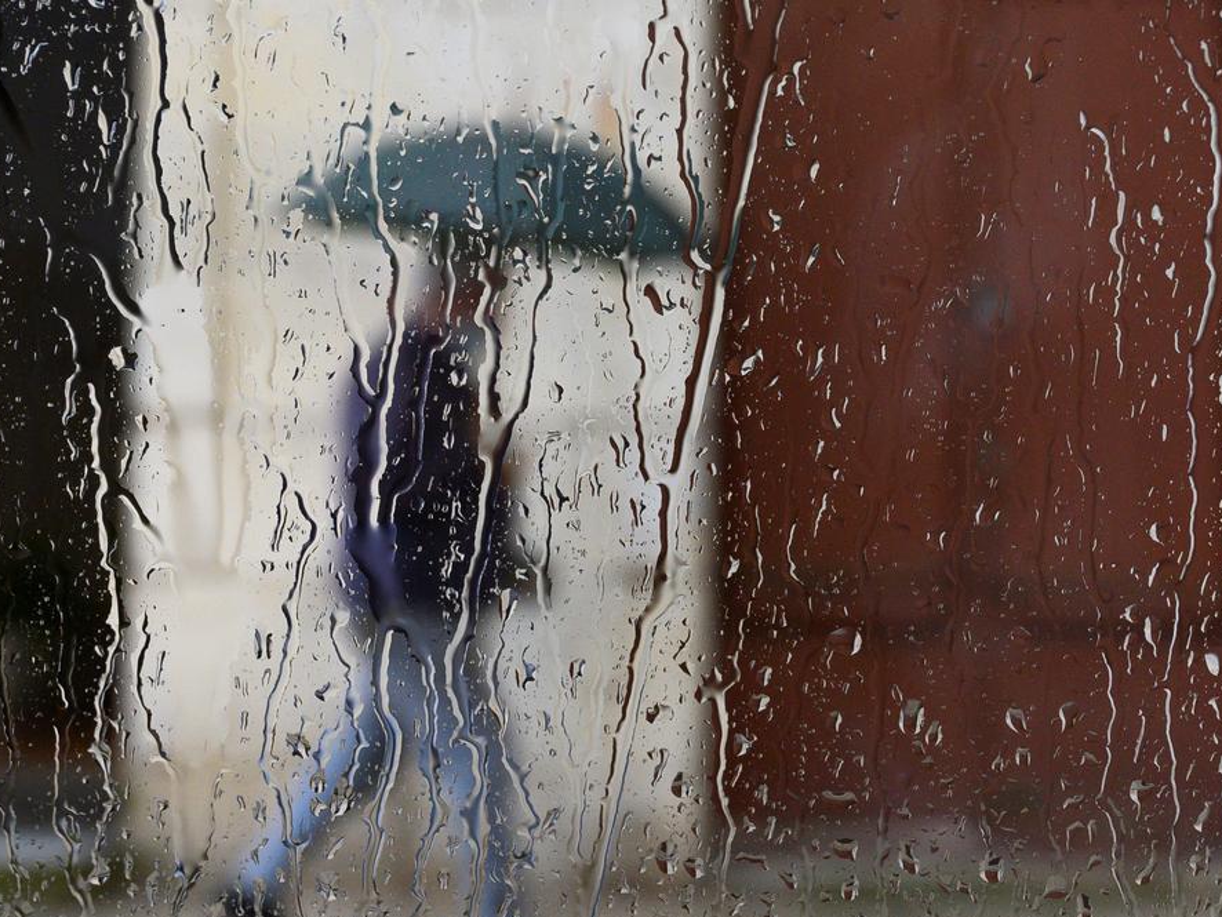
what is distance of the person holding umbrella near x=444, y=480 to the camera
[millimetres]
3363 mm
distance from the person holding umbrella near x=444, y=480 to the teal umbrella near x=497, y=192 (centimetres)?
72.0 cm
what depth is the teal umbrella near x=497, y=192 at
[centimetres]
335.6 cm
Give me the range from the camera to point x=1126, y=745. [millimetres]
3387 mm
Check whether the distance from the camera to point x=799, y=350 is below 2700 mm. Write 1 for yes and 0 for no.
0
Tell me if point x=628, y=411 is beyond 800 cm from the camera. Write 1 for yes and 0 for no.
0
